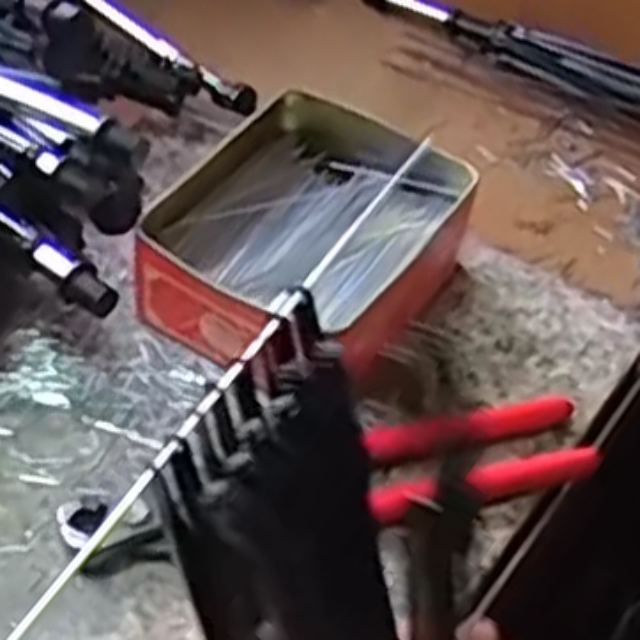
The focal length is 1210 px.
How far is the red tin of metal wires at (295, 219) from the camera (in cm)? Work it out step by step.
Edges: (135, 232), (465, 230)
Actual size ≈ 13.5 cm
Size in the image = sqrt((465 - 135)^2 + (232 - 230)^2) = 330 px
Depth = focal length * actual size / size in the image = 1210 * 13.5 / 330 = 49.5 cm
